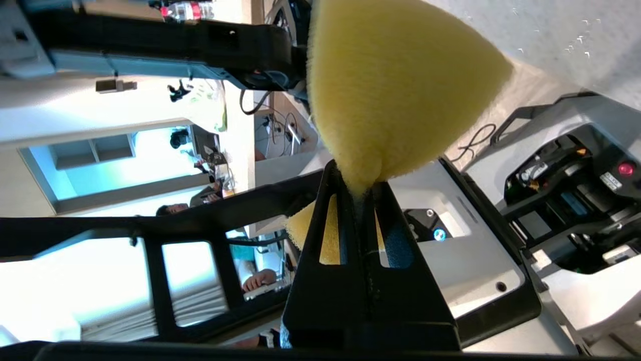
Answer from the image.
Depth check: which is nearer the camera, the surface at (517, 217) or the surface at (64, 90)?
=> In the depth comparison of the surface at (517, 217) and the surface at (64, 90), the closer one is the surface at (517, 217).
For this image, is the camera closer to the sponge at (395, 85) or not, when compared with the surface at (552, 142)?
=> Yes
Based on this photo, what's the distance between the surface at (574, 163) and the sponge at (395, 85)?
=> The actual distance between the surface at (574, 163) and the sponge at (395, 85) is close to 100.6 cm.
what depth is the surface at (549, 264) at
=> Measured from the camera, the surface at (549, 264) is 94.7 cm away.
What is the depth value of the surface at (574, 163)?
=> The depth of the surface at (574, 163) is 85.8 cm.
